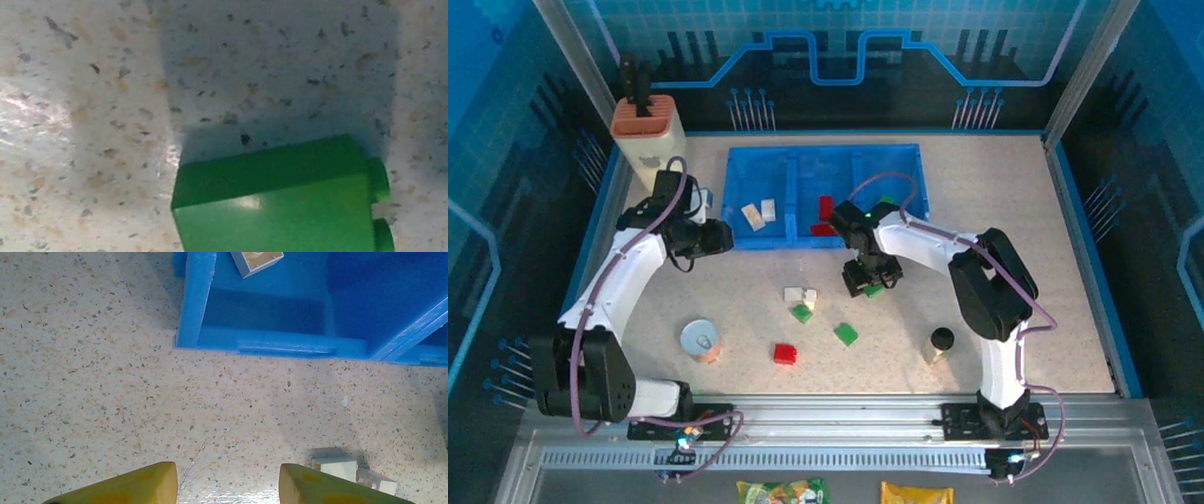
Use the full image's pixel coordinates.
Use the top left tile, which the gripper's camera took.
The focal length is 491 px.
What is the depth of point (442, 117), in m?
0.105
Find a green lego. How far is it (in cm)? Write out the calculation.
Location: (281, 226)
Endpoints: (184, 246), (371, 211)
Size in the image = sqrt((371 - 184)^2 + (246 - 211)^2) = 190 px
True size: about 3.7 cm
Depth = focal length * true size / size in the image = 491 * 3.7 / 190 = 9.6 cm
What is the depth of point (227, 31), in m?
0.095
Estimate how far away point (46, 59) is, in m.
0.095
